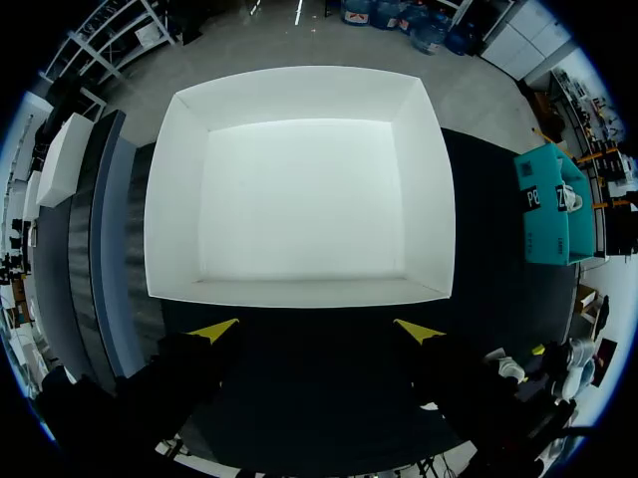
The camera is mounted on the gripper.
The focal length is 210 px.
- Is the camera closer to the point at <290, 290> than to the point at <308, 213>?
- yes
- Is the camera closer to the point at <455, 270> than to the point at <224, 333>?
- no
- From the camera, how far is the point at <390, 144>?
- 0.348 m
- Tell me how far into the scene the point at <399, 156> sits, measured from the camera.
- 0.338 m
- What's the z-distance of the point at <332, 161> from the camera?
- 0.348 m
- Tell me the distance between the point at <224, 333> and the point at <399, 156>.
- 0.375 m
